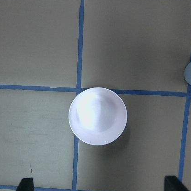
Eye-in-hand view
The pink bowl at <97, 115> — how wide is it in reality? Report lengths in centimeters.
12.1 centimeters
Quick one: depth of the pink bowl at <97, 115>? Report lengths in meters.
0.471 meters
